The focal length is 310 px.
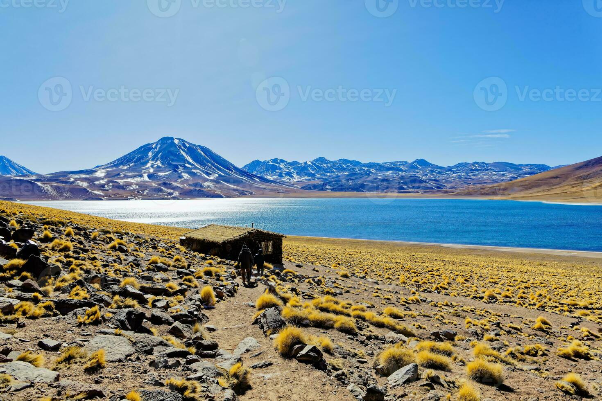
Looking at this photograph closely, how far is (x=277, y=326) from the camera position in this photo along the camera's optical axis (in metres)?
10.1

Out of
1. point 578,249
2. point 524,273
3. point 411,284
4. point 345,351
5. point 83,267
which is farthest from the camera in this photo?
point 578,249

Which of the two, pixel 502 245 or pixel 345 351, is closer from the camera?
pixel 345 351

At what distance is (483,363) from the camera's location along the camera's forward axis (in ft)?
29.1

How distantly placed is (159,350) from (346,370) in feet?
15.5

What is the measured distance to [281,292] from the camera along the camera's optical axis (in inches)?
597

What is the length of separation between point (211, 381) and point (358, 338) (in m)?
6.31

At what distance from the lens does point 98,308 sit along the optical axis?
8.41 meters

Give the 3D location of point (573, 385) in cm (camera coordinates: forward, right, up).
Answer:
(845, 752, -511)

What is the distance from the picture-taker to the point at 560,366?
10570 mm

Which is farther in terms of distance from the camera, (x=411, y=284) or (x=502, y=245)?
(x=502, y=245)

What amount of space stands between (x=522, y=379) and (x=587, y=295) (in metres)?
21.4

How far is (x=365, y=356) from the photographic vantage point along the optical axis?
9.54 m

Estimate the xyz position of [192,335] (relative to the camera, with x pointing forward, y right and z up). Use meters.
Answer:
(9.13, -3.25, -4.05)

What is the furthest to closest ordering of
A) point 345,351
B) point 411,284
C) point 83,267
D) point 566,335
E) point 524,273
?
point 524,273 > point 411,284 > point 566,335 > point 83,267 > point 345,351

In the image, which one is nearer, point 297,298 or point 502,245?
point 297,298

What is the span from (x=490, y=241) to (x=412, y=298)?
63.4 meters

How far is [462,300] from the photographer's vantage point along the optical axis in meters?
21.2

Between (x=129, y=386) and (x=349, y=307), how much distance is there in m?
11.4

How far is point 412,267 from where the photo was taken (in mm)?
35312

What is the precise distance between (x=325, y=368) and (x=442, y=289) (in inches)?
797

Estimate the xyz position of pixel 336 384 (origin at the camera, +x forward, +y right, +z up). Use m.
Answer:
(7.21, 0.85, -4.35)

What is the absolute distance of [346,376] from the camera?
301 inches
